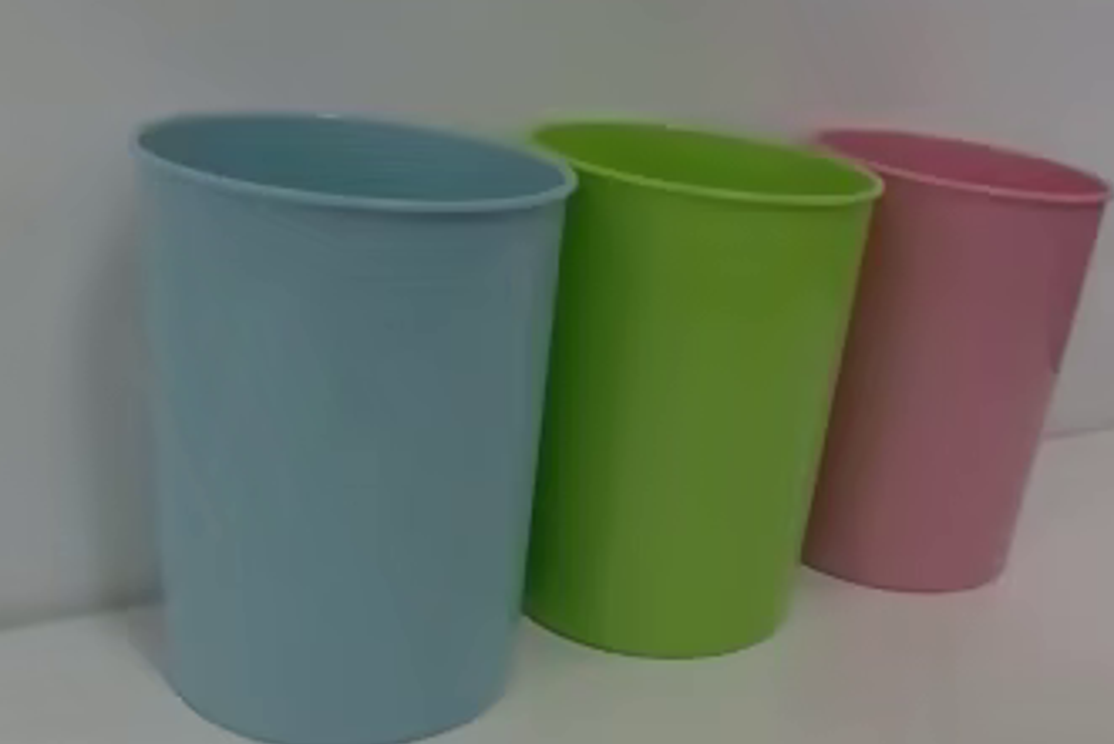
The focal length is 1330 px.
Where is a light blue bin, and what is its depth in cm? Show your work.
Location: (348, 375)
Opposite edges: (156, 430), (536, 430)
Apparent size = 536 − 156 = 380 px
Real size ≈ 14.4 cm
Distance from the camera = focal length × real size ÷ apparent size = 1330 × 14.4 ÷ 380 = 50.4 cm
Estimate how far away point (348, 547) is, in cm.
50.0
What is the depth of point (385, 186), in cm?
57.5
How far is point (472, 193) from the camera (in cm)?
57.1
